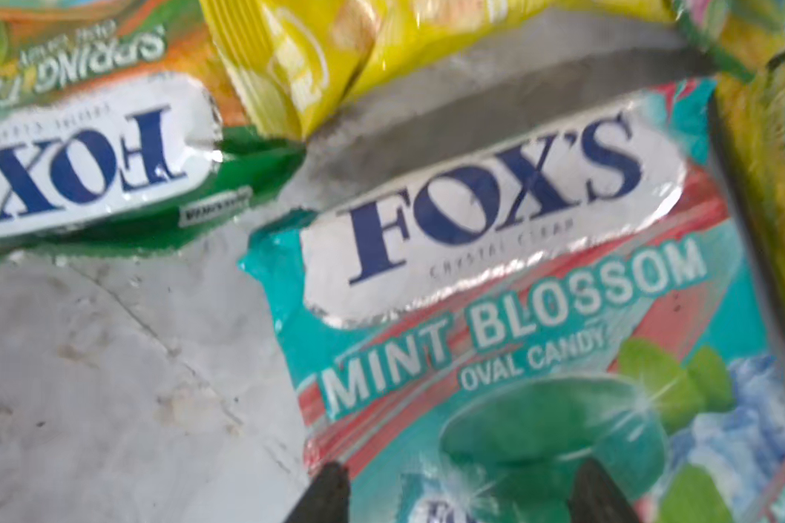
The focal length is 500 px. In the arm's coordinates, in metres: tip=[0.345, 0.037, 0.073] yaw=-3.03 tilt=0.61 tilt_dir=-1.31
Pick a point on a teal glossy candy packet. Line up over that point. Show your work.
Teal glossy candy packet: pixel (519, 323)
Going straight down, the gripper lands at: (475, 448)
Offset right in the picture ~ 0.010 m
Offset up in the picture ~ 0.027 m
Picture right, in the arm's axes = (cos(yaw), sin(yaw)) = (cos(-3.03), sin(-3.03)) = (-0.994, -0.111)
Picture up, in the arm's axes = (-sin(yaw), cos(yaw)) = (0.111, -0.994)
Move = offset right * picture right + offset up * picture up = 0.010 * (-0.994, -0.111) + 0.027 * (0.111, -0.994) = (-0.007, -0.028) m
New position = tip + move = (0.345, 0.037) + (-0.007, -0.028) = (0.338, 0.009) m
Length of the move = sqrt((-0.007)**2 + (-0.028)**2) = 0.029 m
Lined up to begin with (within 0.02 m)? 0.029 >= 0.02, so no
